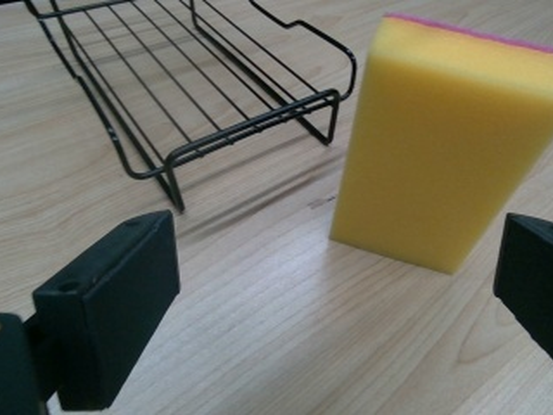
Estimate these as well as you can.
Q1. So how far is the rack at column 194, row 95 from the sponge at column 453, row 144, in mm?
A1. 204 mm

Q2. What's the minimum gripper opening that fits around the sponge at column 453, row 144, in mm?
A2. 67 mm

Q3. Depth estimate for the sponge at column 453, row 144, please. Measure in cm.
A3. 13.9 cm

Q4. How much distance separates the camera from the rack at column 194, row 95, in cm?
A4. 27.9 cm

